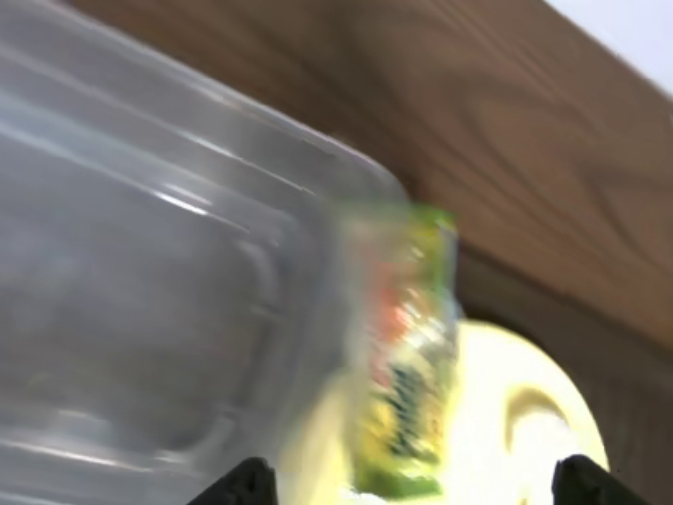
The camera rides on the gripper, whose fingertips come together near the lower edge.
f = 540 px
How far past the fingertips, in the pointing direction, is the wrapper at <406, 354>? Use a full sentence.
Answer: The approach depth from the fingertips to the wrapper at <406, 354> is about 13.8 cm.
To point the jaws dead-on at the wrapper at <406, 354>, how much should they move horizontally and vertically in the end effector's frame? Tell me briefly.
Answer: Go 0.2 cm left and 6.0 cm down.
